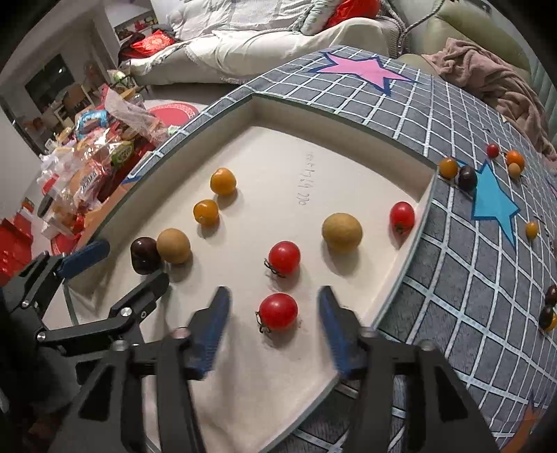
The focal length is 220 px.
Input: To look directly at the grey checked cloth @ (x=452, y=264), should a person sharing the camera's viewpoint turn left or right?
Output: Right
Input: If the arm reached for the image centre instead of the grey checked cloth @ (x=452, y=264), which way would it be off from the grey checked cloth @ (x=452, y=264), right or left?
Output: Left
